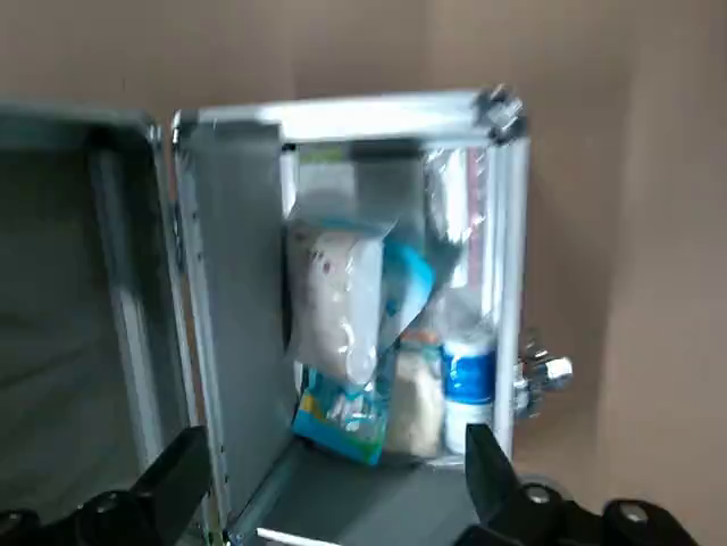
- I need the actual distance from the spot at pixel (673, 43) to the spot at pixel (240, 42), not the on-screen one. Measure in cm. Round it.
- 27 centimeters
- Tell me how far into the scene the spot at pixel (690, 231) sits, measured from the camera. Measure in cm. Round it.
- 26 centimeters
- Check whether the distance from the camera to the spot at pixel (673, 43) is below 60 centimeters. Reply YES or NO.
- YES
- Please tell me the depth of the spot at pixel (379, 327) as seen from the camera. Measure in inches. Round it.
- 12 inches
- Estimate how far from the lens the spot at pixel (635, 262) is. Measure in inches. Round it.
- 11 inches
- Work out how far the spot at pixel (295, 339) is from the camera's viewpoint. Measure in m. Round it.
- 0.31 meters
